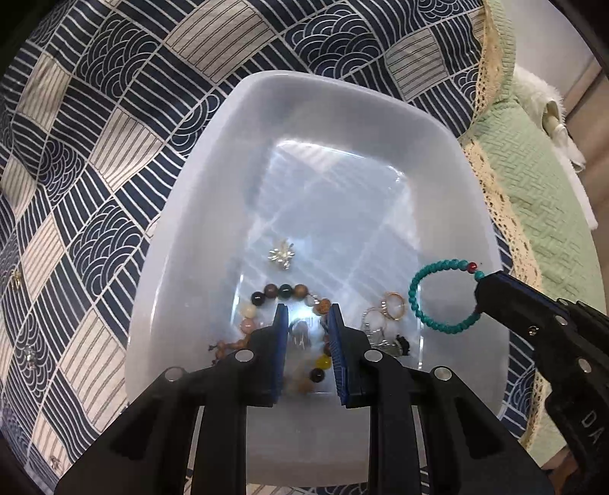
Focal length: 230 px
Q1. Please tell me the depth of the spot at pixel (464, 180) as seen from the camera. (Unit: m)
A1. Roughly 0.159 metres.

Q2. Please tell me the depth of the spot at pixel (405, 240) as seen from the camera. (Unit: m)
A2. Roughly 0.198 metres.

Q3. Please tell me the depth of the white plastic tray located at (267, 125) as seen from the camera. (Unit: m)
A3. Roughly 0.189 metres.

Q4. Please tell me the depth of the silver flower charm located at (281, 259) as seen from the camera. (Unit: m)
A4. Roughly 0.169 metres.

